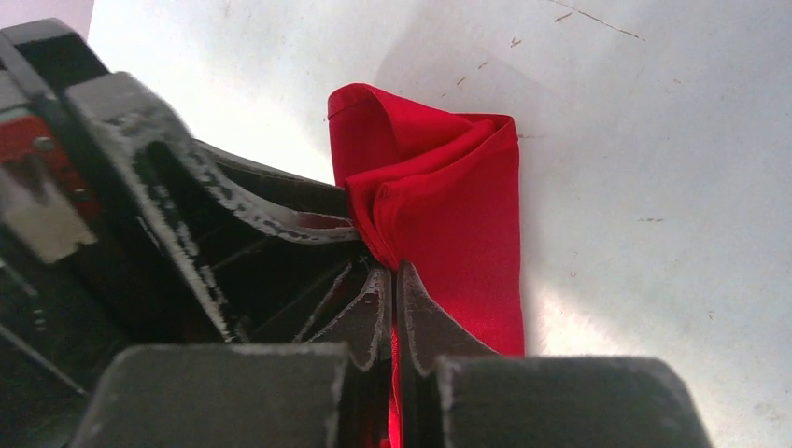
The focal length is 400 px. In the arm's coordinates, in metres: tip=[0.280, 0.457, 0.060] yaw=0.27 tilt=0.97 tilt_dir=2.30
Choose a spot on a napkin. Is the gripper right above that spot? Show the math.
Napkin: pixel (453, 210)
Going straight down, the gripper lands at: (395, 269)
Offset right in the picture ≈ 0.018 m
Offset up in the picture ≈ 0.022 m
Picture right, in the arm's axes = (cos(yaw), sin(yaw)) = (cos(0.27), sin(0.27)) = (0.964, 0.267)
Picture up, in the arm's axes = (-sin(yaw), cos(yaw)) = (-0.267, 0.964)
Move = offset right × picture right + offset up × picture up = 0.018 × (0.964, 0.267) + 0.022 × (-0.267, 0.964) = (0.011, 0.026) m
Target = tip + move = (0.280, 0.457) + (0.011, 0.026) = (0.291, 0.483) m
Length of the move = √(0.011² + 0.026²) = 0.028 m
Lined up (within 0.02 m)? 0.028 ≥ 0.02, so no
